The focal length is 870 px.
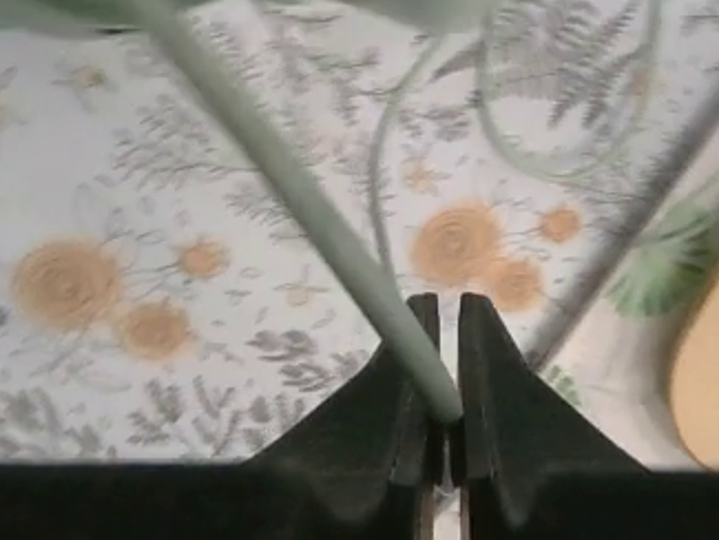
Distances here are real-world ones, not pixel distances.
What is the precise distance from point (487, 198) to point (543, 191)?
0.096 feet

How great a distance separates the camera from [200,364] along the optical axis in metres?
0.407

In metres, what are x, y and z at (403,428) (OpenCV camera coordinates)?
(0.005, 0.016, 0.089)

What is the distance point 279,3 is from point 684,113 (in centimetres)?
21.2

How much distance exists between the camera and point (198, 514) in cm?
3.4

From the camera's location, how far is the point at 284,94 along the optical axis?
36.3 cm

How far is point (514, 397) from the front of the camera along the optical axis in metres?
0.096

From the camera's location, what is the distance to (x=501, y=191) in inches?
16.17

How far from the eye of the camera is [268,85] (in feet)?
1.179

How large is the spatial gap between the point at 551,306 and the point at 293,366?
13.6 centimetres

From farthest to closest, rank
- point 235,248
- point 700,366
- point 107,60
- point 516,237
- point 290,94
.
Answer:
point 700,366 > point 516,237 > point 235,248 > point 290,94 > point 107,60

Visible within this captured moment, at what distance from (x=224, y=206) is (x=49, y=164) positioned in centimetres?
7.0

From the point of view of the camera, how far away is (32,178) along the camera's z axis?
1.153ft

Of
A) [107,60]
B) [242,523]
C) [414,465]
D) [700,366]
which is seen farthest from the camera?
[700,366]

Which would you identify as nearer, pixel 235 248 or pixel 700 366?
pixel 235 248

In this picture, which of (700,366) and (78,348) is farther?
(700,366)

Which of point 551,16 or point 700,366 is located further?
point 700,366

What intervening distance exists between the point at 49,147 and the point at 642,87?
0.267 meters

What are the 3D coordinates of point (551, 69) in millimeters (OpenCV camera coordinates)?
(89, -93, 391)

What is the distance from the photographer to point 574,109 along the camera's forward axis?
1.319ft

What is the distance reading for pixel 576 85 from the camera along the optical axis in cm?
39.7

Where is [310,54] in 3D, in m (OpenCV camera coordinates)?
(-0.020, -0.089, 0.359)

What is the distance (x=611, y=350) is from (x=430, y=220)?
13.6cm
